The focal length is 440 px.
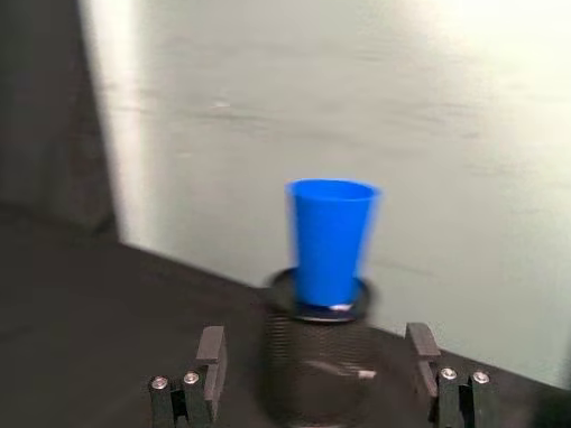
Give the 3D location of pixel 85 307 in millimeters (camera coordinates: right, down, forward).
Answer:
(-215, 101, 476)

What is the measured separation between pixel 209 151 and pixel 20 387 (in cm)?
59.3

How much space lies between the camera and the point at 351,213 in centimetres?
28.7

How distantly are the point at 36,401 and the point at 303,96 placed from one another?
22.45 inches

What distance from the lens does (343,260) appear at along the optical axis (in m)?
0.301

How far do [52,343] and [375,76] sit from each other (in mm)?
547

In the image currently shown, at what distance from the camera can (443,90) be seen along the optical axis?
0.619m

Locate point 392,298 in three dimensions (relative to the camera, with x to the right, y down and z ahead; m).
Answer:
(0.179, 0.142, 0.752)

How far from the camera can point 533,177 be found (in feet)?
1.931

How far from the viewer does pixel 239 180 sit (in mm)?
861

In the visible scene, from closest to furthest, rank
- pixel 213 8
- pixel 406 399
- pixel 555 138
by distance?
pixel 406 399 → pixel 555 138 → pixel 213 8

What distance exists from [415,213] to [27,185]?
2.354 feet

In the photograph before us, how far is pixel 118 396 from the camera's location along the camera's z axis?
1.162 ft

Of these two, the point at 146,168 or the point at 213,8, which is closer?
the point at 213,8

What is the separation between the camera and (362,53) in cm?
66.7

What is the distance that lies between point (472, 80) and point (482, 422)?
568 mm

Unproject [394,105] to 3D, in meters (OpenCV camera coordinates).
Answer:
(0.164, -0.164, 0.662)

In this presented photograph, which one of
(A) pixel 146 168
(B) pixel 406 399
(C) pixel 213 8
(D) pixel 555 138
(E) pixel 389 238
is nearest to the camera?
(B) pixel 406 399

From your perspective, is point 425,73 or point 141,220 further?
point 141,220

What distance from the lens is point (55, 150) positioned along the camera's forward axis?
85.3 centimetres

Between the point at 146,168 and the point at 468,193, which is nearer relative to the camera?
the point at 468,193

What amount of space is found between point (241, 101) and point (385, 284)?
0.415 m

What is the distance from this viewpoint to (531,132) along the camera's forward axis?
0.576 meters
